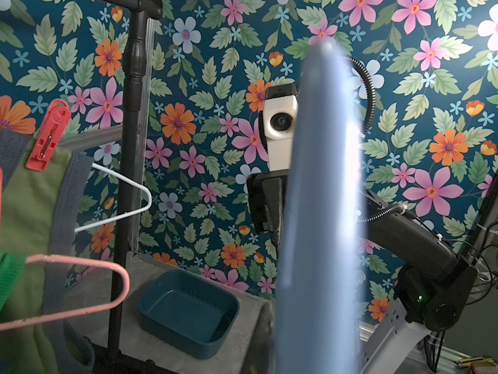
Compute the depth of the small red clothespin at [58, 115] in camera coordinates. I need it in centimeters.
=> 22.2 cm
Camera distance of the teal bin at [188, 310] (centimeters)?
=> 78.5 cm
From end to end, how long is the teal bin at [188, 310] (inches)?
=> 9.8 in
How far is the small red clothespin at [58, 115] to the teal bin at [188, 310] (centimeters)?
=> 71.9 cm
